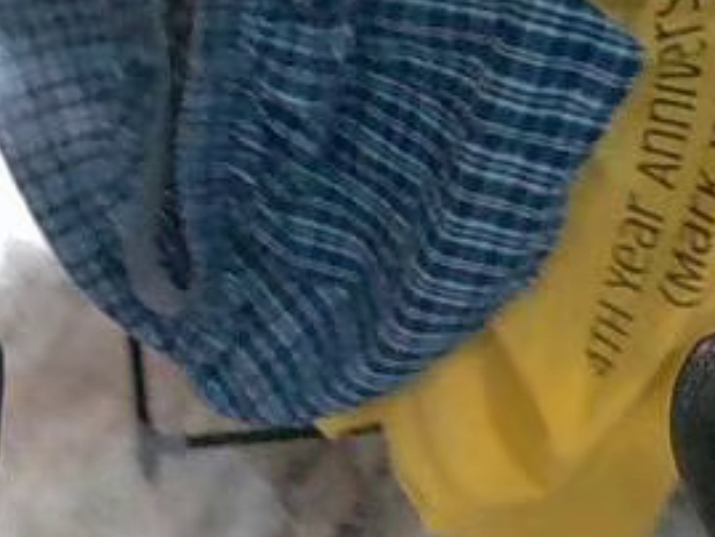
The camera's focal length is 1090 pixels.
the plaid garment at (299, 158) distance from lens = 58.1 cm
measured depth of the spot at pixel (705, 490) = 10.0 cm
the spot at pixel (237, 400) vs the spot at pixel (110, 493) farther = The spot at pixel (110, 493)
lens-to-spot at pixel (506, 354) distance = 65.8 cm
